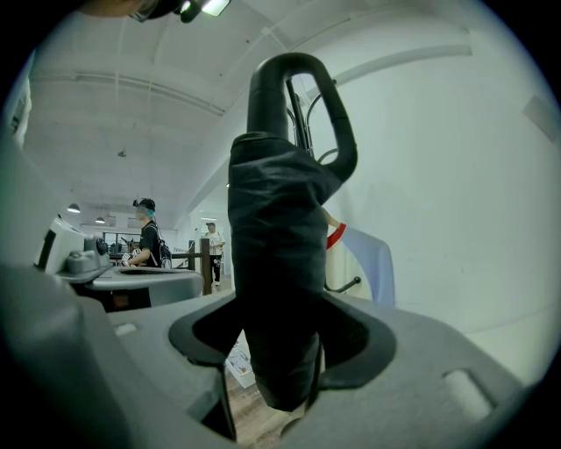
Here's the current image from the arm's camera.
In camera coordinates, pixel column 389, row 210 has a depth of 0.456 meters.
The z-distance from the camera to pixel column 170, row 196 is 4.747 meters.
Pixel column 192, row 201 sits 2.965 meters from the camera.
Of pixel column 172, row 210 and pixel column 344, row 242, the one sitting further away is pixel column 172, row 210.
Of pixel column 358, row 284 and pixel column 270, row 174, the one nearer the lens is pixel column 270, row 174.
